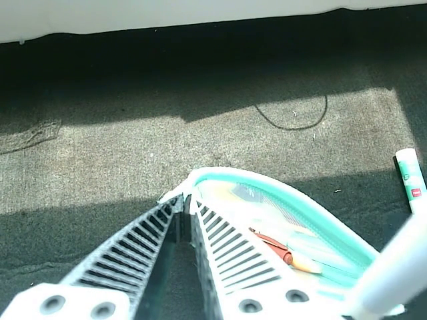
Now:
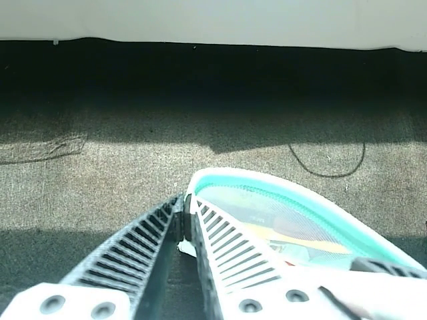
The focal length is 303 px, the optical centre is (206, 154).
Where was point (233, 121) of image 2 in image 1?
[199, 91]
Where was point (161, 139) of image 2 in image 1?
[133, 116]
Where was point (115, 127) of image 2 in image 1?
[88, 109]
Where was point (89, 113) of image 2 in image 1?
[62, 99]
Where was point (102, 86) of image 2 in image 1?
[72, 74]
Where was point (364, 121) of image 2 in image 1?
[321, 76]
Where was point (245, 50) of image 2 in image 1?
[202, 28]
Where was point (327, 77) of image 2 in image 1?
[281, 42]
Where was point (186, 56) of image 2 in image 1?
[148, 39]
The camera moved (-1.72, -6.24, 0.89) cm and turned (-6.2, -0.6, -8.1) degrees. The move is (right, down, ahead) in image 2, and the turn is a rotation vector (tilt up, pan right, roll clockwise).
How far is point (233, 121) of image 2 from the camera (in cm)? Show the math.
Match in image 1: (199, 91)
Lens distortion: small
With the camera's turn undone = (199, 91) rotated by (6.2, 0.6, 8.1) degrees = (214, 56)
Disparity in y = 56 - 121 = -65 px
Pixels from centre = 56 - 154 = -98 px
Depth = (focal length * move down - pixels from centre * move ahead) / disparity = (303 * (-6.24) - (-98) * 0.89) / (-65) = (-1890.72 - (-87.22)) / (-65) = -1803.5 / (-65) = 27.7 cm
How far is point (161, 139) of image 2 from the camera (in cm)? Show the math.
Match in image 1: (133, 116)
Lens distortion: small
With the camera's turn undone = (133, 116) rotated by (6.2, 0.6, 8.1) degrees = (143, 72)
Disparity in y = 72 - 139 = -67 px
Pixels from centre = 72 - 154 = -82 px
Depth = (focal length * move down - pixels from centre * move ahead) / disparity = (303 * (-6.24) - (-82) * 0.89) / (-67) = (-1890.72 - (-72.98)) / (-67) = -1817.74 / (-67) = 27.1 cm
